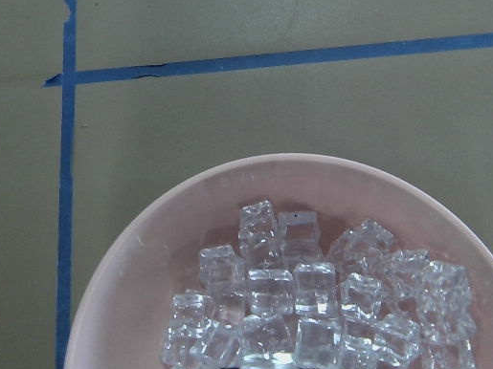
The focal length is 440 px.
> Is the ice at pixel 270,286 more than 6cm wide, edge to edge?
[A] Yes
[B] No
[B] No
